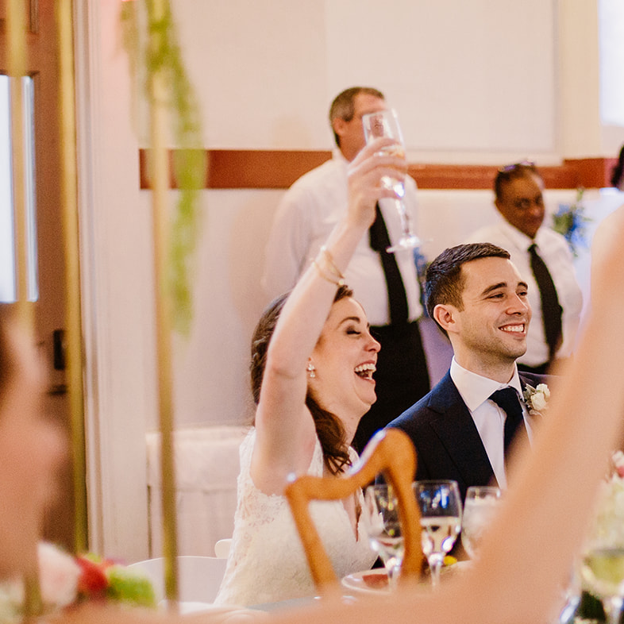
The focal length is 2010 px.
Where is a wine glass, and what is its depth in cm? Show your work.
Position in the image: (395, 148)
Endpoints: (380, 112), (410, 249)
Size in pixels = sqrt((410 - 380)^2 + (249 - 112)^2) = 140 px
True size: about 23.9 cm
Distance = focal length * true size / size in pixels = 2010 * 23.9 / 140 = 343.1 cm
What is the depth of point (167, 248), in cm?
215.6
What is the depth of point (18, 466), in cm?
181.4
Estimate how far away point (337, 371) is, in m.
3.658
